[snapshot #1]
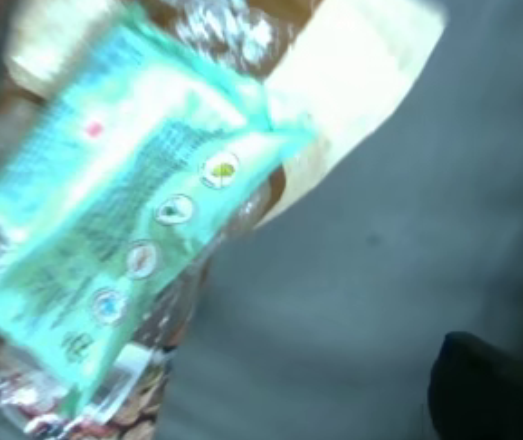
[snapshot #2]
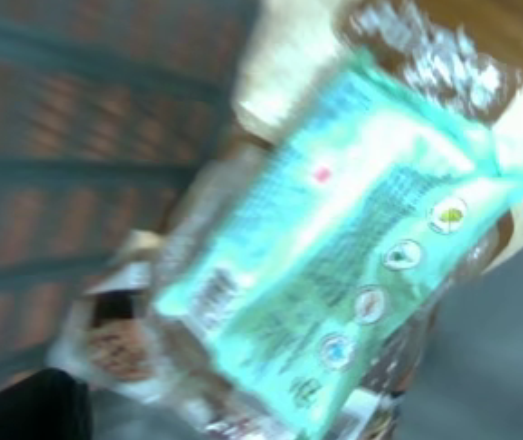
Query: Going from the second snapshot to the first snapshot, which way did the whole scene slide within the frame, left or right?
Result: Left.
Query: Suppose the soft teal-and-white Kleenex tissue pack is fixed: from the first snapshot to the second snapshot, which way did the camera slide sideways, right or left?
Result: Left.
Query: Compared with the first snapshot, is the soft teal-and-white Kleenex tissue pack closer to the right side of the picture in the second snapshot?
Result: Yes.
